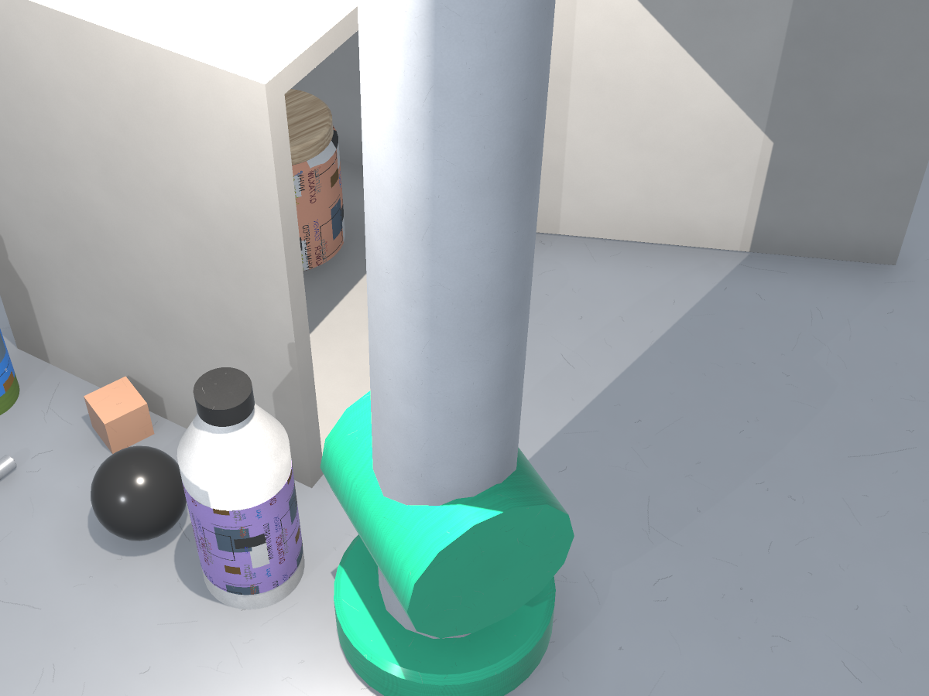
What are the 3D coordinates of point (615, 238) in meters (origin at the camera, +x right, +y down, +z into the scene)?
(0.113, -0.082, 1.013)

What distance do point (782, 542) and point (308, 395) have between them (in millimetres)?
300

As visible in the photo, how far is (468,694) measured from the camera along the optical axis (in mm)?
726

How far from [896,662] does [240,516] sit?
37.7 centimetres

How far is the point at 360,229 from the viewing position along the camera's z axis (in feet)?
3.290

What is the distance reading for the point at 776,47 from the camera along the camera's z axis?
2.887ft

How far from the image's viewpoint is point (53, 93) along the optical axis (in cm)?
72.3

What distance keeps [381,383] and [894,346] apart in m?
0.472

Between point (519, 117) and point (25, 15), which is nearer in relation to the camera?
point (519, 117)

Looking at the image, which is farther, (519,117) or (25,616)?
(25,616)

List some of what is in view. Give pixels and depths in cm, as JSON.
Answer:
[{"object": "ball", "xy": [138, 493], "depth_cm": 78.1}]

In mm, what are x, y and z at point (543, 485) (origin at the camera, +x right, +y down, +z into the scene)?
(40, 69, 680)

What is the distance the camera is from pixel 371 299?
58.7 centimetres

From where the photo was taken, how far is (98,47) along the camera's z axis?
0.678 m

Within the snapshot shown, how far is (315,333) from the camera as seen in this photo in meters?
0.925

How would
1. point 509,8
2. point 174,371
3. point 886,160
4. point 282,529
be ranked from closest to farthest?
point 509,8, point 282,529, point 174,371, point 886,160

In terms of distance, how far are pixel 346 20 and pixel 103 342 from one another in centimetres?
30.2

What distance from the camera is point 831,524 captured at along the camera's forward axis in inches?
32.75
